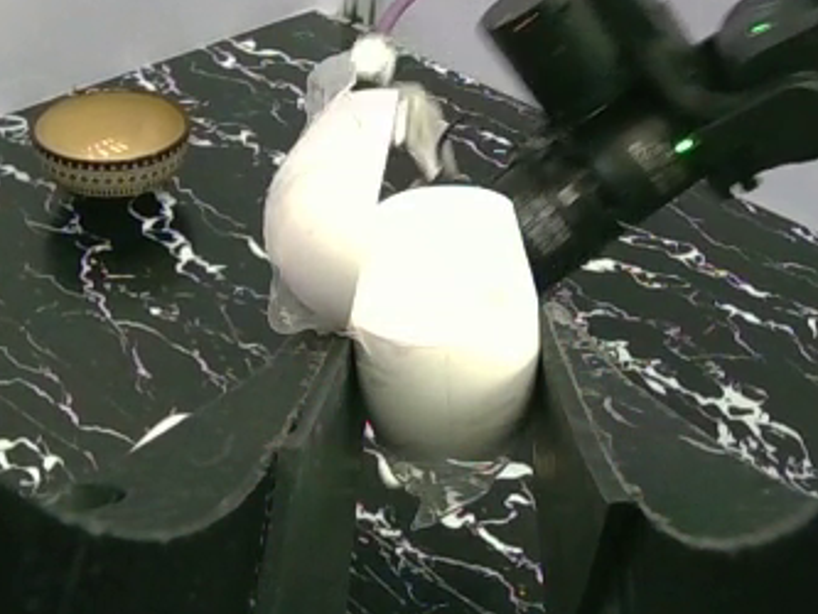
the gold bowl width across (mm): 104
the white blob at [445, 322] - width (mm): 24
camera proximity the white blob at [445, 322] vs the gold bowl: white blob
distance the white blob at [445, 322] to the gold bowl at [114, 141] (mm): 650
